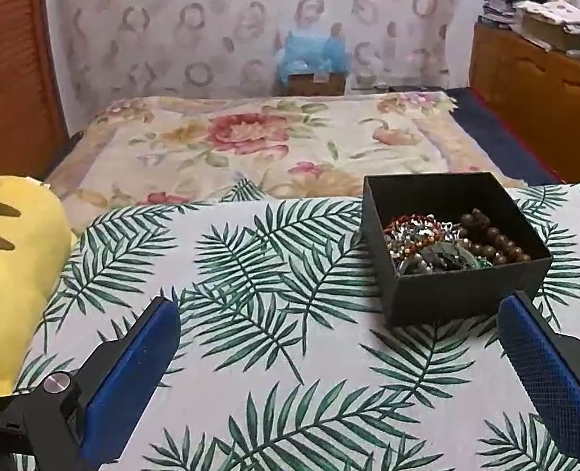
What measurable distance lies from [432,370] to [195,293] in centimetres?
19.4

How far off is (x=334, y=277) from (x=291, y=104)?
114.3 centimetres

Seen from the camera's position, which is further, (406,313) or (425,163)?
(425,163)

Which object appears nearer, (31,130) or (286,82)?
(31,130)

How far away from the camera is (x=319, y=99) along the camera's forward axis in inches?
54.89

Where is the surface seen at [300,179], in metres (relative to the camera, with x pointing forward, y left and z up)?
(0.963, -0.025, 0.138)

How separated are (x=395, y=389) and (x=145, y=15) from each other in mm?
2134

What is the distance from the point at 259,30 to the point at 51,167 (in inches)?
53.21

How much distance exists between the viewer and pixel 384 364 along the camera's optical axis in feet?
0.854

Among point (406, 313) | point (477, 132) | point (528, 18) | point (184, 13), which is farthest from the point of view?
point (184, 13)

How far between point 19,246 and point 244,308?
448 mm

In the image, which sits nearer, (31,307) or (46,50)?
(31,307)

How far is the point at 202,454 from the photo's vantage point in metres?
0.215

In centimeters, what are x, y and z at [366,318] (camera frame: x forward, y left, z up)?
(29.4, -5.7, -6.4)

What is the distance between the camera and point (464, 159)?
3.436 feet

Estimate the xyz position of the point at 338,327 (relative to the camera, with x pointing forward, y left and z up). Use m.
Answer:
(0.289, -0.035, -0.069)

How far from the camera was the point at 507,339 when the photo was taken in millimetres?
101

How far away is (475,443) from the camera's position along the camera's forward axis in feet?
0.670

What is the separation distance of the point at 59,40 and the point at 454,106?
2.065 m

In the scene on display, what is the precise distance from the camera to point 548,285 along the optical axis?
11.69 inches

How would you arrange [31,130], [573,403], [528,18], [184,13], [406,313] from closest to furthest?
[573,403]
[406,313]
[31,130]
[528,18]
[184,13]

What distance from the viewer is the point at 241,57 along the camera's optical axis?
1.966m

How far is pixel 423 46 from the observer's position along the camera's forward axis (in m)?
1.952
